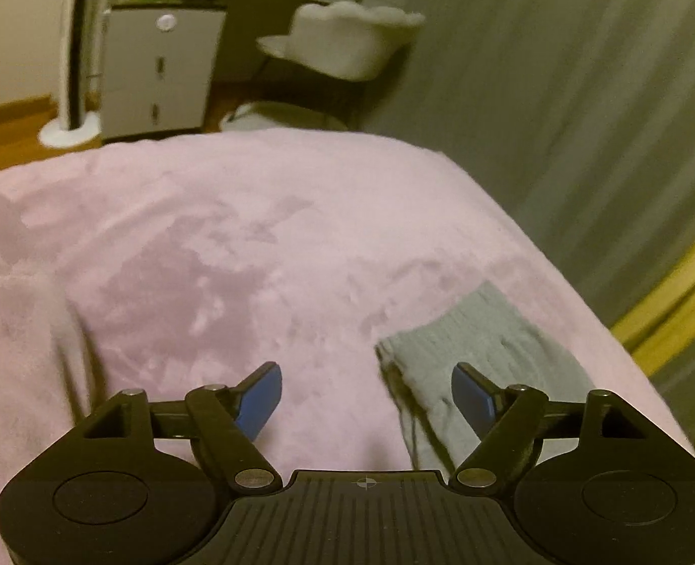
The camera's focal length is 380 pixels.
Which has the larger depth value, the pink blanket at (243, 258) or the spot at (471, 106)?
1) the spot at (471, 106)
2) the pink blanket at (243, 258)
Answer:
1
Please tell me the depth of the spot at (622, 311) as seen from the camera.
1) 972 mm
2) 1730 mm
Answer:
1
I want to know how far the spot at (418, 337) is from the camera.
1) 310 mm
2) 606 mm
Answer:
1
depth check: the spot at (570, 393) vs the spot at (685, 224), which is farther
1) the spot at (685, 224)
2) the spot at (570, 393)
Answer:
1
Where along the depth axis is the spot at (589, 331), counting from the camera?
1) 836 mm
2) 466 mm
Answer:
2
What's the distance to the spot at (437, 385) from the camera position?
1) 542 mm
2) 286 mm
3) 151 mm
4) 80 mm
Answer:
2
